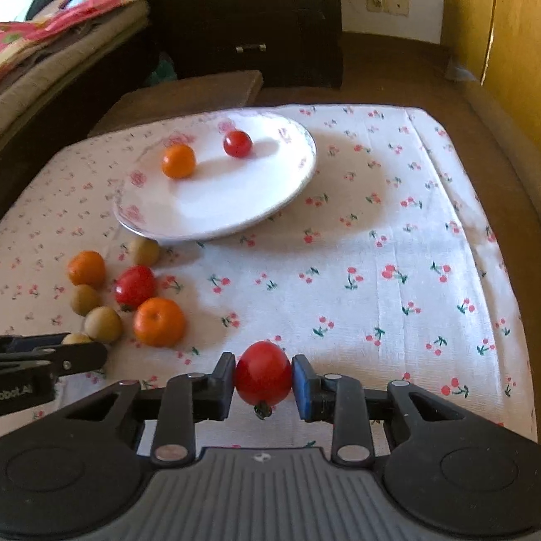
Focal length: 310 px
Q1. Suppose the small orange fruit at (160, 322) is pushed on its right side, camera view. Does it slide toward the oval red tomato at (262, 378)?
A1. No

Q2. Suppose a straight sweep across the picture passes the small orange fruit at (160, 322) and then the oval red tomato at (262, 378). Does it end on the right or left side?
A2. Right

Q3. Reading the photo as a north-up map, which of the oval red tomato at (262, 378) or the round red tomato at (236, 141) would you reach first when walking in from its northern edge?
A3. The round red tomato

